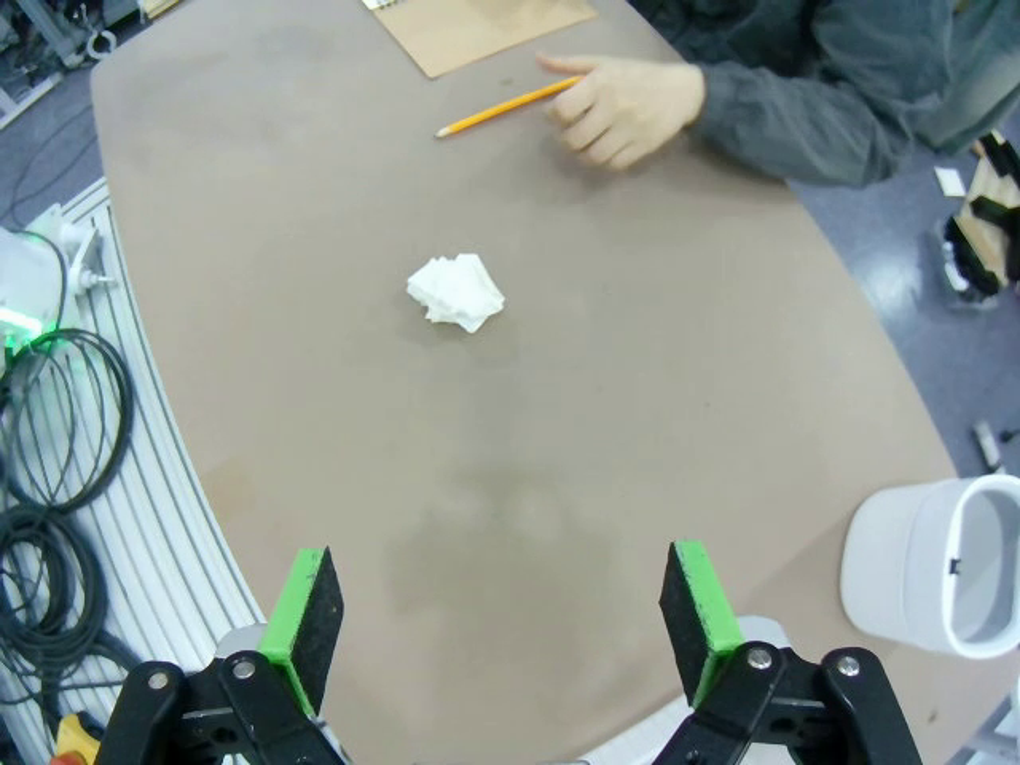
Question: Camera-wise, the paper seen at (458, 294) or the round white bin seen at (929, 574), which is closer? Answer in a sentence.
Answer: From the camera's viewpoint, the closer of the paper seen at (458, 294) and the round white bin seen at (929, 574) is the round white bin.

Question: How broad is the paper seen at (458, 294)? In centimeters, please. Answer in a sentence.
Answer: Measured across, the paper seen at (458, 294) comes to 5.8 cm.

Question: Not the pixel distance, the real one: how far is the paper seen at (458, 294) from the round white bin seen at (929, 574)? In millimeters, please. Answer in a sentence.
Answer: distance from the paper seen at (458, 294) to the round white bin seen at (929, 574) is roughly 397 mm

